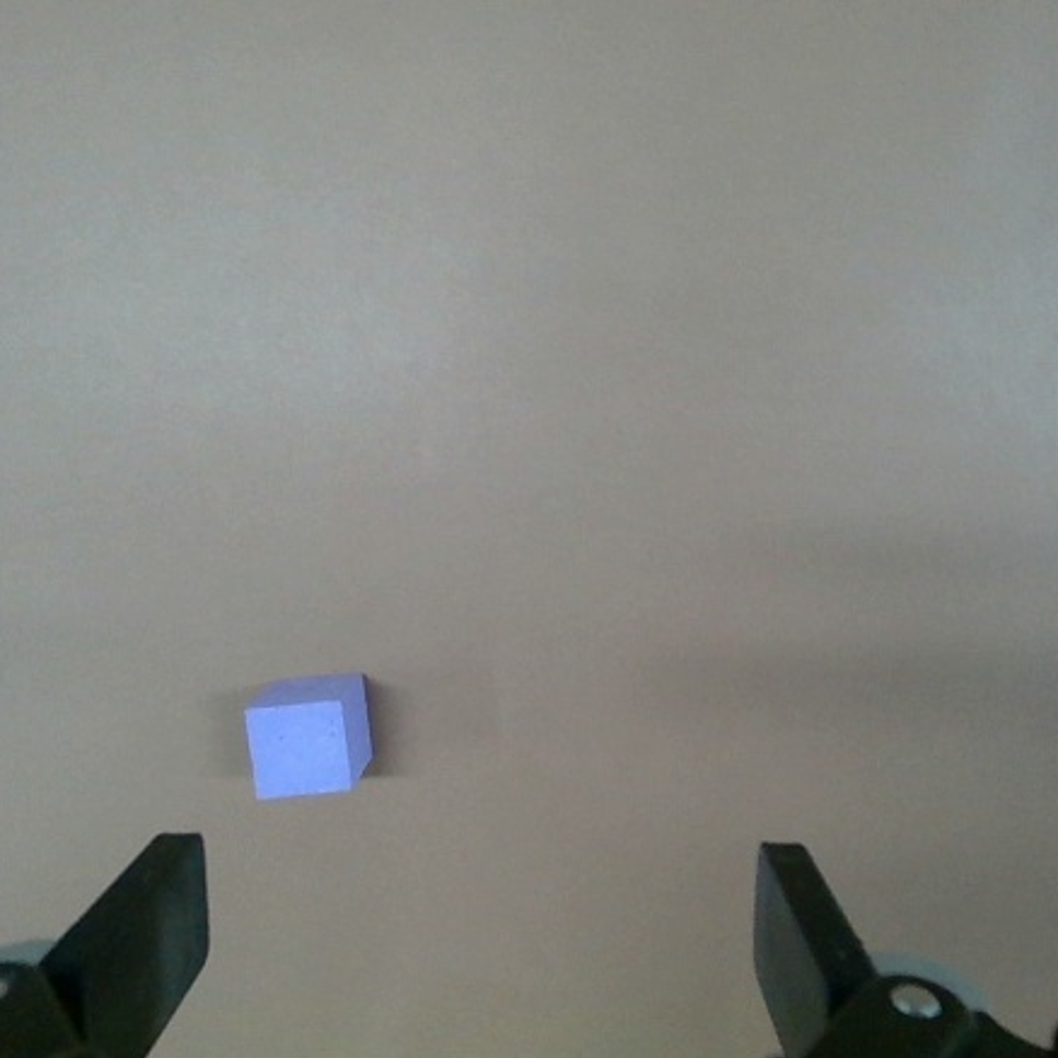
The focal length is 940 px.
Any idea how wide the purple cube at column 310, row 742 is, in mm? 73 mm or so.
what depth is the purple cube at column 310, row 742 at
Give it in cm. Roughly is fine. Its depth is about 57 cm.
